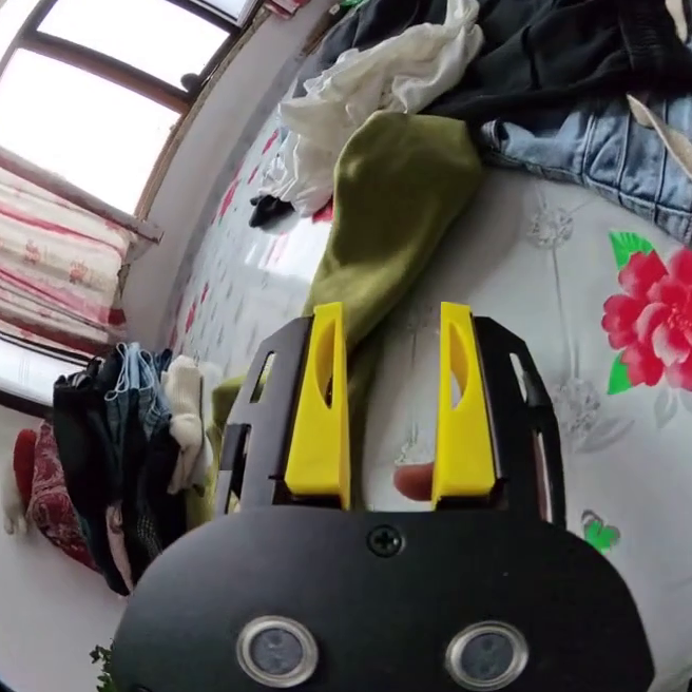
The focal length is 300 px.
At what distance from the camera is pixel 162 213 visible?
5.476ft

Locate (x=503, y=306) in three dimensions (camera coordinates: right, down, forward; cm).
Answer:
(13.5, -3.2, 22.9)

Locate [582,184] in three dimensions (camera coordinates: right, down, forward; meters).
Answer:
(0.196, -0.130, 0.171)

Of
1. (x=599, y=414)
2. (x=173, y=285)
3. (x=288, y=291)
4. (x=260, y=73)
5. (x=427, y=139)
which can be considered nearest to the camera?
(x=599, y=414)

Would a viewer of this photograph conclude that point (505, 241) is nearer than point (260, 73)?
Yes

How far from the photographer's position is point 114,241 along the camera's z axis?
1.556 meters

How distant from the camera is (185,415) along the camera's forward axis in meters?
0.815

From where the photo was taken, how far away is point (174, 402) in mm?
829

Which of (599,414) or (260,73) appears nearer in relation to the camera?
(599,414)

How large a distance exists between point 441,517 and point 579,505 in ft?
0.614

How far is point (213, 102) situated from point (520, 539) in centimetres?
227.5

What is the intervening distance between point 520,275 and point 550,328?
5.4cm

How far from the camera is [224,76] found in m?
1.322

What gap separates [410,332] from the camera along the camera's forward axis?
0.301 m

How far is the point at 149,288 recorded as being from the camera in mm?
1895

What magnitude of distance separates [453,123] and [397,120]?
5.7 cm

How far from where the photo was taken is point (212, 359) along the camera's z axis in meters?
0.886

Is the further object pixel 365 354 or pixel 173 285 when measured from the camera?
pixel 173 285

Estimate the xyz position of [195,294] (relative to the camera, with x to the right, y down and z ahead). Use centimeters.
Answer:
(-78.8, -24.8, 142.9)

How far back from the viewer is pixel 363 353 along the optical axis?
33.5 centimetres

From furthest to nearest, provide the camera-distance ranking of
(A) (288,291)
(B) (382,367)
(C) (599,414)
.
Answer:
(A) (288,291), (B) (382,367), (C) (599,414)

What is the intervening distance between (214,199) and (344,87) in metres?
1.848

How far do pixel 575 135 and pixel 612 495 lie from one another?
27.3 centimetres
